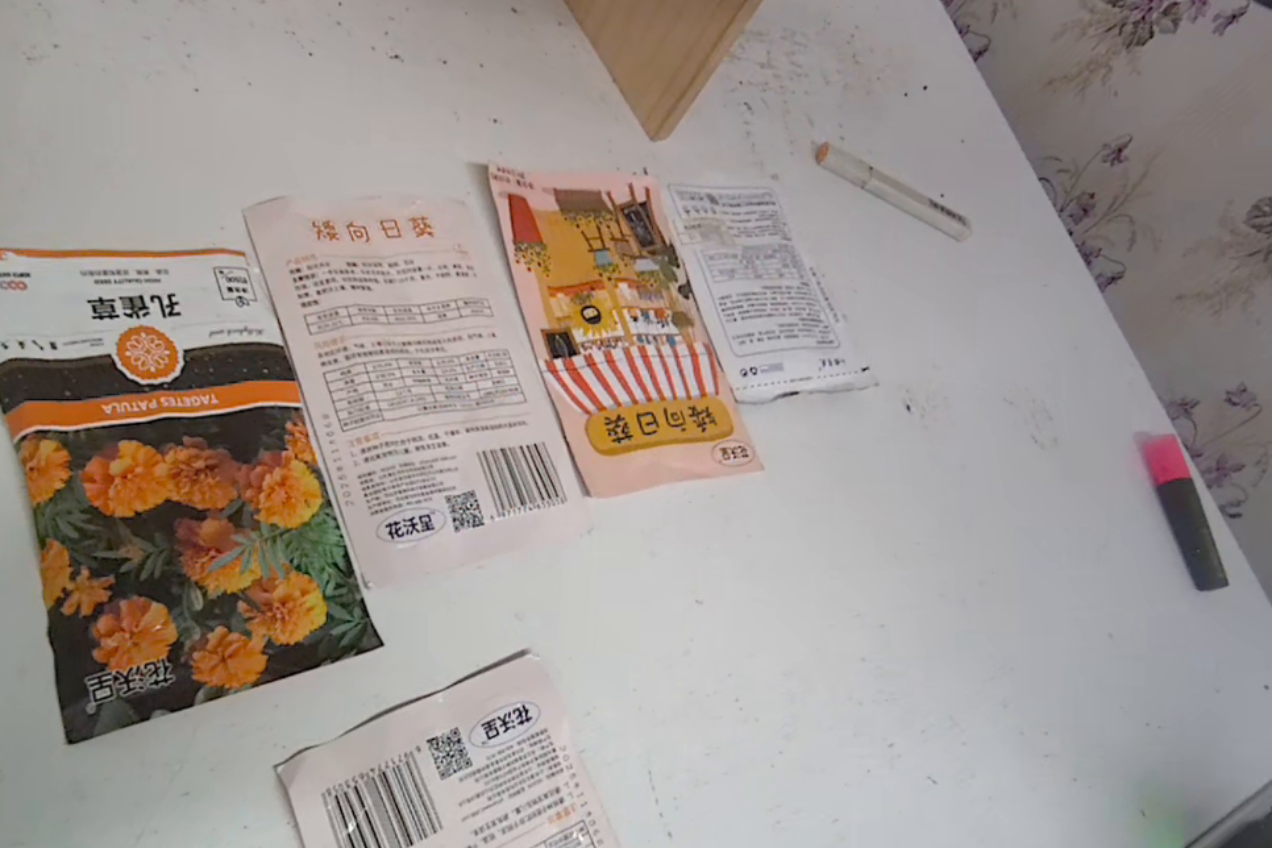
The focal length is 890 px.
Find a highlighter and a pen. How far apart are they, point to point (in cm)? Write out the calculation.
Highlighter: pixel (1185, 508), depth ~ 61.7 cm
Pen: pixel (896, 192), depth ~ 60.9 cm
Offset across the image ~ 28.9 cm
Depth offset = 61.7 - 60.9 = 0.8 cm
Distance = sqrt(offset across the image**2 + depth offset**2) = sqrt(28.9**2 + 0.8**2) = 28.9 cm
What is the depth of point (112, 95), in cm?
38.1
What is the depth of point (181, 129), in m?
0.389
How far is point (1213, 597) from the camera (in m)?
0.610
